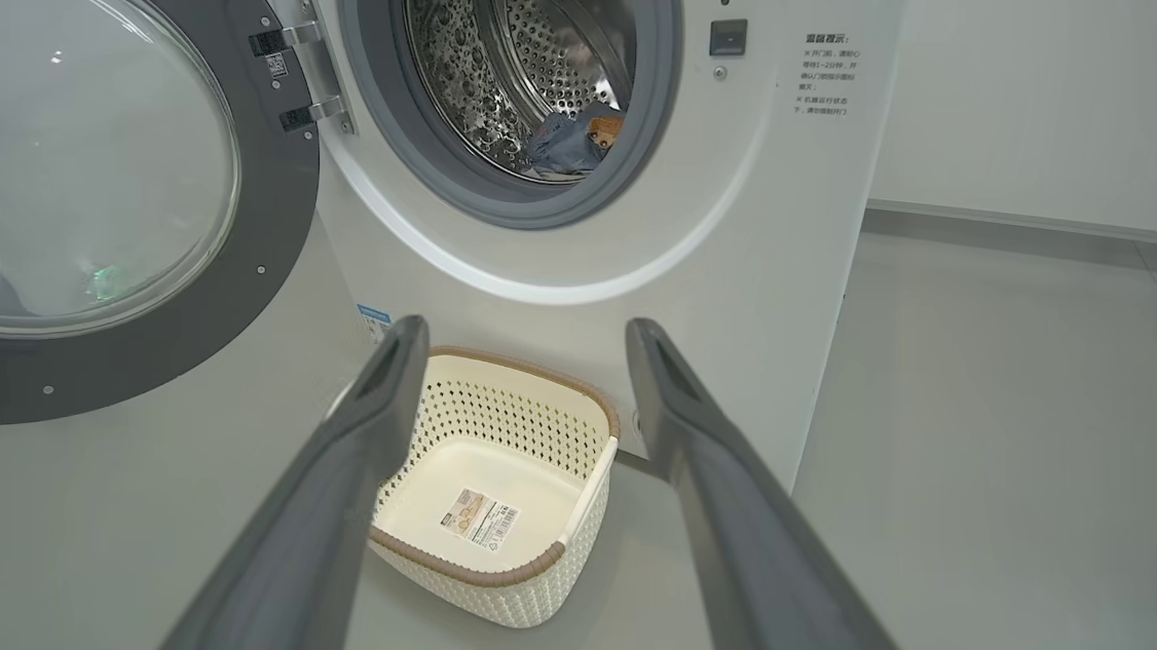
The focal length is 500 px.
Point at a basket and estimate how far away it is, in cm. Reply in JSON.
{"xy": [492, 500], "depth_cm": 57.0}
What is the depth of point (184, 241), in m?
0.406
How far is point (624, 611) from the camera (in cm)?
46.0
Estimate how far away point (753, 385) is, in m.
0.420
